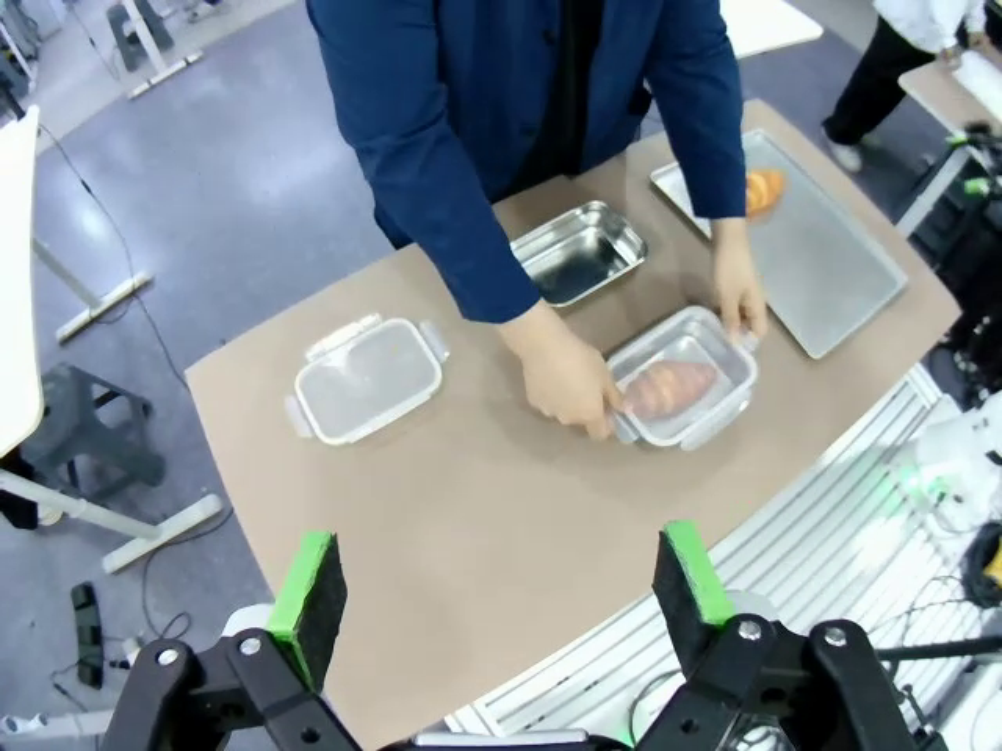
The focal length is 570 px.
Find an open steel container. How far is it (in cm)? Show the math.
Pixel: (580, 252)
Edges: (561, 216), (602, 286)
Apparent span = √((602 − 561)² + (286 − 216)²) = 81 px
Real span ≈ 11.9 cm
Distance = focal length × real span ÷ apparent span = 570 × 11.9 ÷ 81 = 83.7 cm
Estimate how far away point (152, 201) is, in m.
2.08
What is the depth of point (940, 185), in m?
1.39
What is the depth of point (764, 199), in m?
0.84
